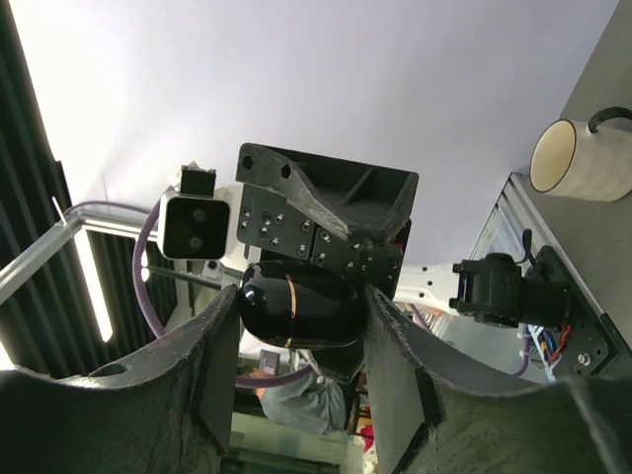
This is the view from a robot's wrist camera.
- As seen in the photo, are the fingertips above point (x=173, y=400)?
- Yes
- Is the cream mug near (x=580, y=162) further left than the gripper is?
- No
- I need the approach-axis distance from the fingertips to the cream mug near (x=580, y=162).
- 254 mm
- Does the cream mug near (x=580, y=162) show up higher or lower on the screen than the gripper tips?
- Higher
